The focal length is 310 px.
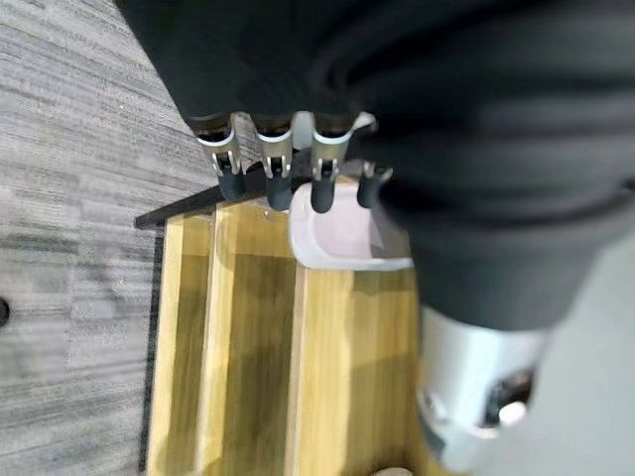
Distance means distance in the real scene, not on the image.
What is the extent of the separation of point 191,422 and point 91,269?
13.49 inches

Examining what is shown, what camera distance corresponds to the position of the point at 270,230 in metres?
0.494

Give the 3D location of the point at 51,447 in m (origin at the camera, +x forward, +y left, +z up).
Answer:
(0.526, 0.475, -0.330)

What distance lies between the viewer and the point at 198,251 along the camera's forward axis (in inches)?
23.58

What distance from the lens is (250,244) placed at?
18.55 inches

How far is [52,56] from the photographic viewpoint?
1.711 feet

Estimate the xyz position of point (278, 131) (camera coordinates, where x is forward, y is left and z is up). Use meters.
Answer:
(0.132, 0.020, 0.053)

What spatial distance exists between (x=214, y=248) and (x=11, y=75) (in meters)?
0.454

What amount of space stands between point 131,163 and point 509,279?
724mm

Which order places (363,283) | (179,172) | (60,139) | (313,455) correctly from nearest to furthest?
(313,455)
(363,283)
(60,139)
(179,172)

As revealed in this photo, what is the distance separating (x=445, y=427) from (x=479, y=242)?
0.042 metres

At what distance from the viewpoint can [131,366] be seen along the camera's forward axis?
24.27 inches

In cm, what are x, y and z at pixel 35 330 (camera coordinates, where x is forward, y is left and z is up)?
(51.2, 48.5, -12.3)

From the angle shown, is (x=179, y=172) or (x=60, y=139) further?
(x=179, y=172)

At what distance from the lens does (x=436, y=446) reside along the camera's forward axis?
0.233 feet

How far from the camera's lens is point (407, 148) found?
5.1 cm

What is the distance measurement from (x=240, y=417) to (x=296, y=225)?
13.15 inches

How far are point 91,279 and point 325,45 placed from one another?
675 millimetres

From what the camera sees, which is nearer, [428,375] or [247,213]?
[428,375]

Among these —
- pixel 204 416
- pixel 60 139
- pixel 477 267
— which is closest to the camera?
pixel 477 267

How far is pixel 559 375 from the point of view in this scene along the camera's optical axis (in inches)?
13.87

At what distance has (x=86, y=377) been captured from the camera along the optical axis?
1.849 feet

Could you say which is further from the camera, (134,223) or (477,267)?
(134,223)
